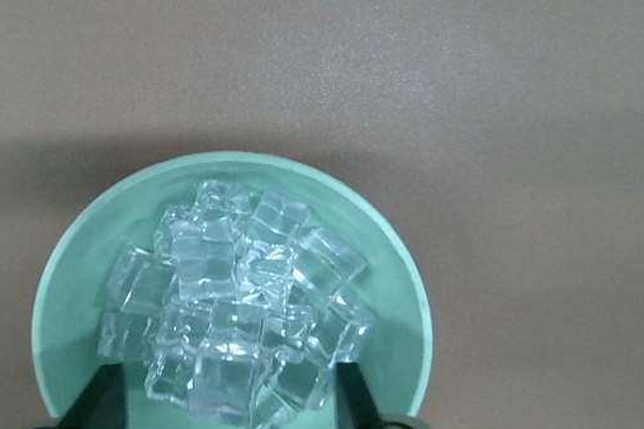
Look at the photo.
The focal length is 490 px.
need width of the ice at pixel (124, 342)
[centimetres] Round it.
2
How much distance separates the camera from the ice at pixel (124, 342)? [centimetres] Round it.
19
